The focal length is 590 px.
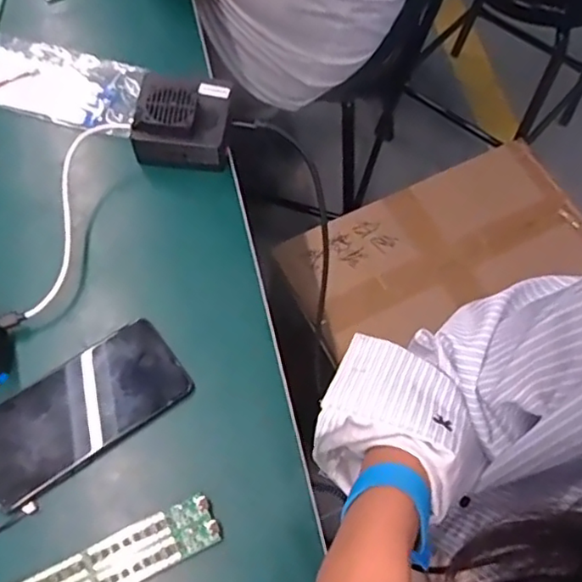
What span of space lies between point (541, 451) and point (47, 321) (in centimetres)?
36.7

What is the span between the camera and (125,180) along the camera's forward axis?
511 millimetres

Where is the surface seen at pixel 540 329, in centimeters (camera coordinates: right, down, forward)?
(12.4, 2.0, 29.6)

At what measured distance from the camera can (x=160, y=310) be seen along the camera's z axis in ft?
1.605

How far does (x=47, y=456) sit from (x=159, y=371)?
3.84 inches

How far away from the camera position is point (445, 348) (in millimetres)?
362

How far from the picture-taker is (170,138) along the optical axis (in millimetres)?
487

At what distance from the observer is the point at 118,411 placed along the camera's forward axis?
1.362 feet

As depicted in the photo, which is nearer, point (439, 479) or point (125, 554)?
point (439, 479)

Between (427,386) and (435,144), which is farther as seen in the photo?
(435,144)

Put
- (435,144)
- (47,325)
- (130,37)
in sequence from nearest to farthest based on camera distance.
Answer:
(47,325), (130,37), (435,144)

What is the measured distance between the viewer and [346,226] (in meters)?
0.920

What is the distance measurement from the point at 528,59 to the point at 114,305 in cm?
123.1

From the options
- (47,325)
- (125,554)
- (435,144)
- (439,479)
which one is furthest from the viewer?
(435,144)

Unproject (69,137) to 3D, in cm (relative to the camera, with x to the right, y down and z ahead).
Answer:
(-19.4, -13.2, 52.7)

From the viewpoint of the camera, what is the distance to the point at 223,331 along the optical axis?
19.20 inches

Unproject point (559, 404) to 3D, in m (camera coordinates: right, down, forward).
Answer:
(0.132, 0.057, 0.288)

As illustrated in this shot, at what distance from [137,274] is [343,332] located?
40.9 cm

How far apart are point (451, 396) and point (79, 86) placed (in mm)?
413

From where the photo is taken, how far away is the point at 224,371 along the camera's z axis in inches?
18.44

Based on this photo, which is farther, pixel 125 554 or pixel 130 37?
pixel 130 37

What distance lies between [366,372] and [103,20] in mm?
458

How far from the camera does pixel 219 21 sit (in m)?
0.784
